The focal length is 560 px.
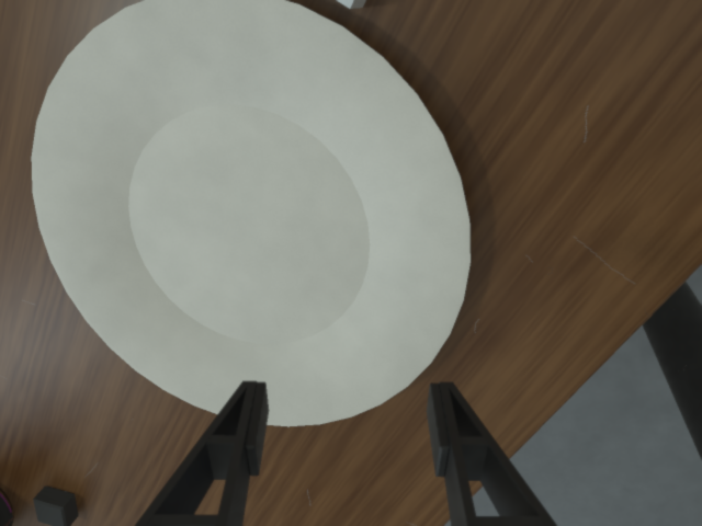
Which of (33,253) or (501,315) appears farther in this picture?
(33,253)

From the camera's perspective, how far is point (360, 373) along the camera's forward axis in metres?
0.311

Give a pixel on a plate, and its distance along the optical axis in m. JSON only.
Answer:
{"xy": [251, 206], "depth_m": 0.293}

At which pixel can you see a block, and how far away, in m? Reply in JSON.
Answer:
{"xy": [55, 506], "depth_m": 0.425}

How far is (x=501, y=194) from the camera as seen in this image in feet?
0.866

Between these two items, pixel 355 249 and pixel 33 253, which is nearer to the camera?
pixel 355 249

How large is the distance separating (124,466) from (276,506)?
11.7cm

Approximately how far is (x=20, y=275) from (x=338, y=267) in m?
0.211

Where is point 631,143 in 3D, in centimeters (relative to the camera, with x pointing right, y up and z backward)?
(12.0, 5.2, -24.2)

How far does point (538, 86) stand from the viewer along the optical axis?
24.1cm

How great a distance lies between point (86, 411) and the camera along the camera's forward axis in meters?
0.395

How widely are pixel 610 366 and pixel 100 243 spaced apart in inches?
47.74

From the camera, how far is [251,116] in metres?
0.272

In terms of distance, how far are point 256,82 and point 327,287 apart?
110mm

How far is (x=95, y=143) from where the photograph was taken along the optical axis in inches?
11.44

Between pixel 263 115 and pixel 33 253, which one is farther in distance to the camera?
pixel 33 253

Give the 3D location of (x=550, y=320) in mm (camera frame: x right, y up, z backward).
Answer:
(101, -29, -285)

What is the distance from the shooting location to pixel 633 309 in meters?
0.273

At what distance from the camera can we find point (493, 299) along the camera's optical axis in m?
0.288
